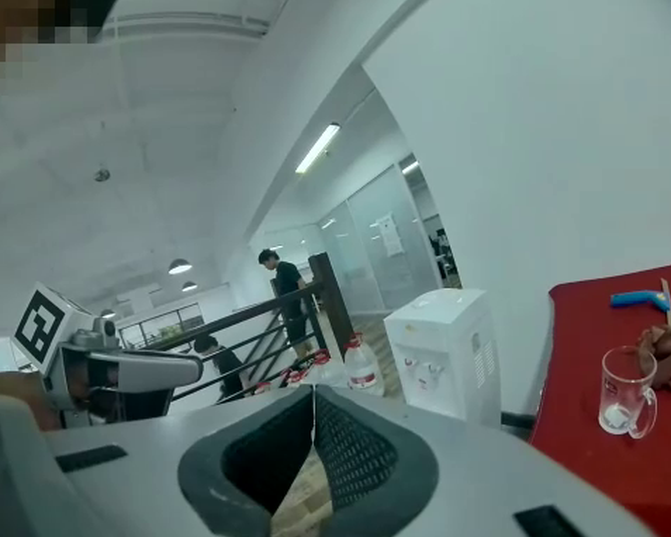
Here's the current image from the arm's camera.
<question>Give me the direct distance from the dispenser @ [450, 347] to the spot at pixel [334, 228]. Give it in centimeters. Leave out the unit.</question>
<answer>392.6</answer>
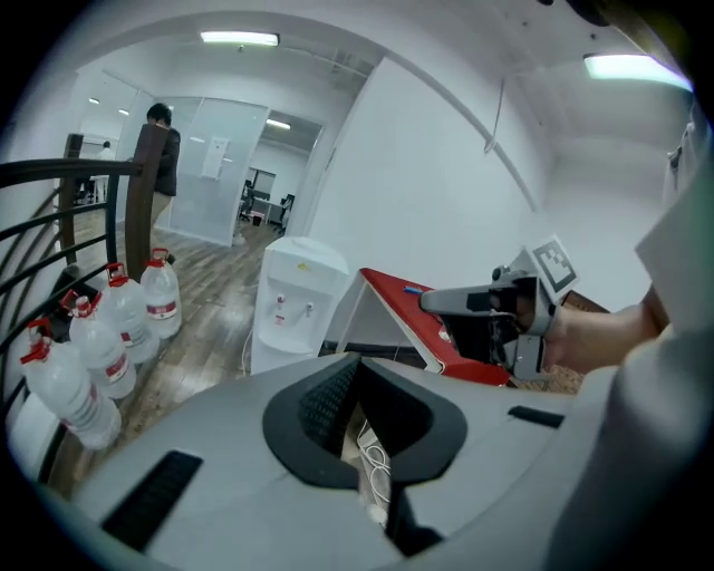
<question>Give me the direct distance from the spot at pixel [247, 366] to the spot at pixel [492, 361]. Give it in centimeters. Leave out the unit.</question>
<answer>118.4</answer>
